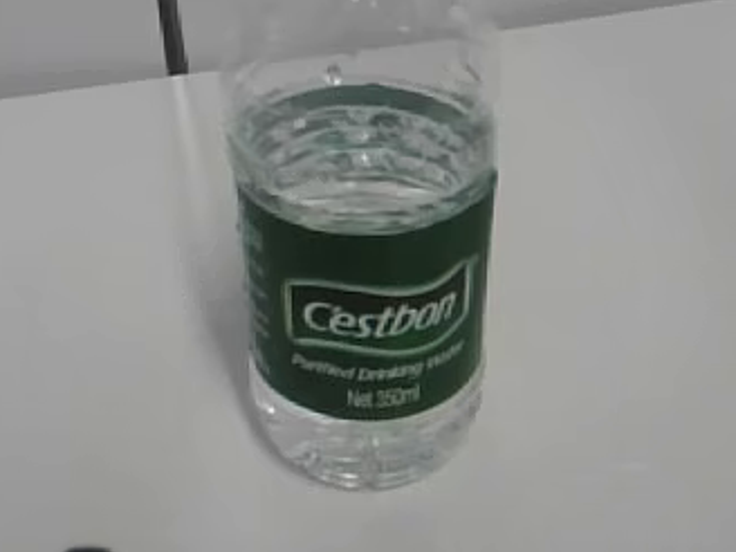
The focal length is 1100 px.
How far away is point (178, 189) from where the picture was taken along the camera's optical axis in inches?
15.35

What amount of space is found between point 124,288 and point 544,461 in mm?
143

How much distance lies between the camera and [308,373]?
0.24 meters

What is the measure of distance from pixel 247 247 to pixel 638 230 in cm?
16.5

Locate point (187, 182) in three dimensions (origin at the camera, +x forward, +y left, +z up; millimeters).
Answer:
(394, 63, 33)

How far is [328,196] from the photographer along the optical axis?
0.723 ft

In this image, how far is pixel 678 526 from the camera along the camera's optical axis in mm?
258

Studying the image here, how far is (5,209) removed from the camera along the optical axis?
382 mm

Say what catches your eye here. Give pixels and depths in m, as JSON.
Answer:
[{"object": "bottle", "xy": [366, 261], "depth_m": 0.224}]

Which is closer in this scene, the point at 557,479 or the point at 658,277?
the point at 557,479

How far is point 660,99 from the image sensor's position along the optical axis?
1.430ft

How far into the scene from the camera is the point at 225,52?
0.47 metres

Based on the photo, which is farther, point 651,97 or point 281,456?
point 651,97

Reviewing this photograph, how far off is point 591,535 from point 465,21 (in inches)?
12.10

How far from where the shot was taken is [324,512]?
266 mm

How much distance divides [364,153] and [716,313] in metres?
0.15

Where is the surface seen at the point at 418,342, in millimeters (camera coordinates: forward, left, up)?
(239, -11, -14)

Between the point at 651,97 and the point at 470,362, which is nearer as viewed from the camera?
the point at 470,362
